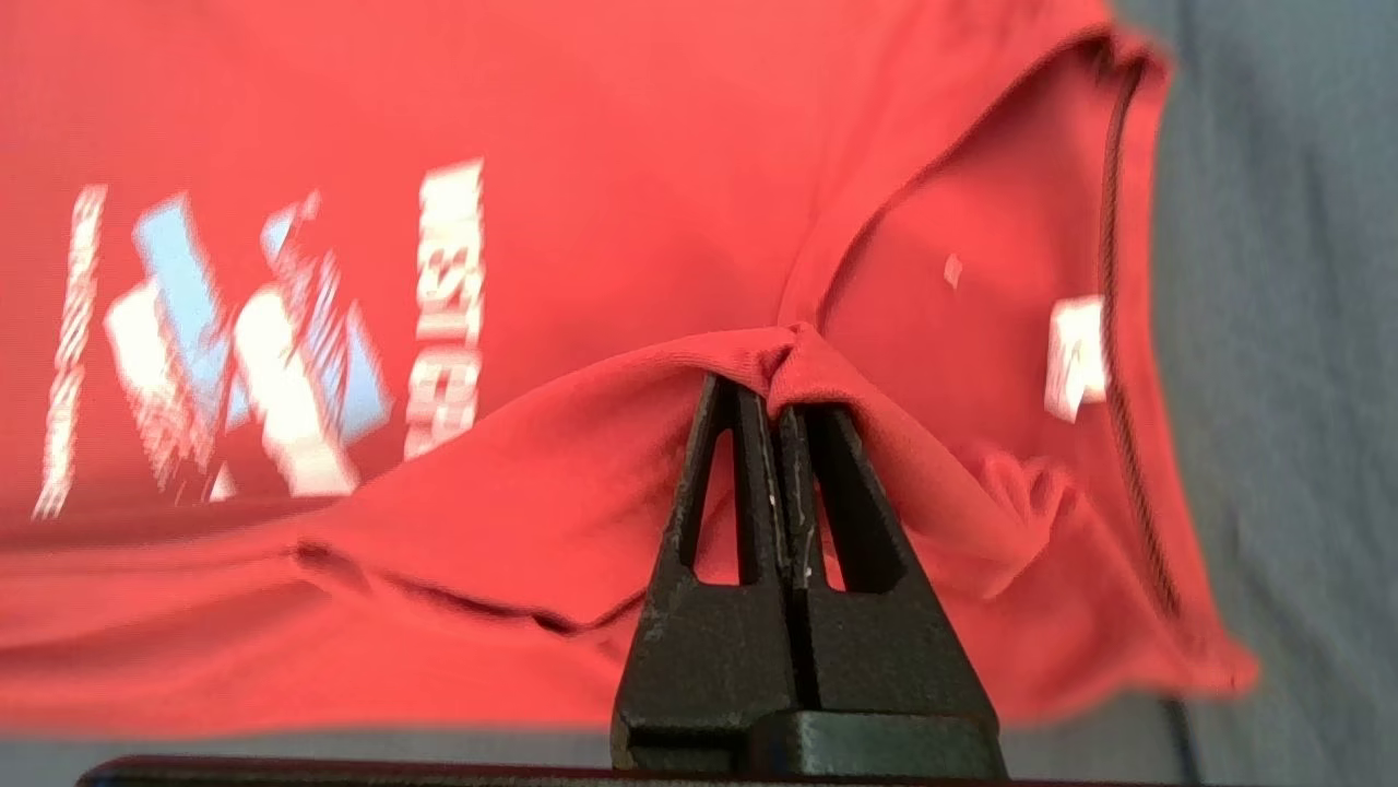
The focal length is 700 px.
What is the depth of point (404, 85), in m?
0.259
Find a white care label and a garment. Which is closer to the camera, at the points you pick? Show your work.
White care label: at (1075, 386), depth ≈ 19.5 cm
Garment: at (429, 225), depth ≈ 25.2 cm
Depths: 19.5 < 25.2
Answer: white care label
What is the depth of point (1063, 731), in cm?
19.7
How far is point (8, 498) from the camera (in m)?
0.272
